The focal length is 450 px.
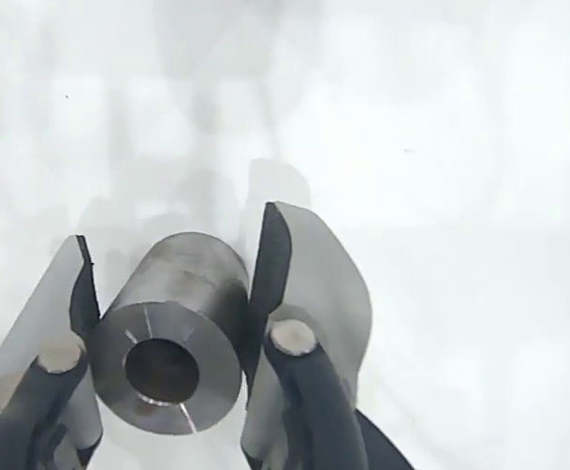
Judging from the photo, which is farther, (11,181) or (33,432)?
(11,181)

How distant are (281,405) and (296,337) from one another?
0.012 m

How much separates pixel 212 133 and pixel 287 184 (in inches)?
1.11

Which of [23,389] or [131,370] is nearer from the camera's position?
[23,389]

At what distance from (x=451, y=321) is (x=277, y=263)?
8.0cm

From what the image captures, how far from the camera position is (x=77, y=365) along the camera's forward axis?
0.272 ft

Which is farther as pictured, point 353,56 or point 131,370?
point 353,56

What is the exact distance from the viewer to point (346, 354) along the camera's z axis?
100mm

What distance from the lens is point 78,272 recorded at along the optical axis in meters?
0.104

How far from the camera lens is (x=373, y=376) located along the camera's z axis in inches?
6.66

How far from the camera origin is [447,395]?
0.565 feet

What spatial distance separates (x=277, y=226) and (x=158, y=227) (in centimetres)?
5.0

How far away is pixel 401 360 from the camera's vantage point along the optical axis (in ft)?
0.547

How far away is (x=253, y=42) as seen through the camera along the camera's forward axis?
0.127 meters

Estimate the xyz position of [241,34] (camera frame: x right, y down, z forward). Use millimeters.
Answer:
(-12, -57, 126)

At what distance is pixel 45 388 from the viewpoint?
0.077 meters

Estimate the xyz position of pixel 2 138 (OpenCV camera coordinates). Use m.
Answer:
(-0.092, -0.031, 0.134)

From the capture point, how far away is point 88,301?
10.5 centimetres

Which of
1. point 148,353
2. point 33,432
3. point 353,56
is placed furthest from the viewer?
point 353,56

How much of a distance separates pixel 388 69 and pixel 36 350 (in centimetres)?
11.5

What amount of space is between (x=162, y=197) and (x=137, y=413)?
0.222 feet

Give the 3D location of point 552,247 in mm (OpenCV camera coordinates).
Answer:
(80, 4, 152)

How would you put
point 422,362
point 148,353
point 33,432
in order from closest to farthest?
1. point 33,432
2. point 148,353
3. point 422,362
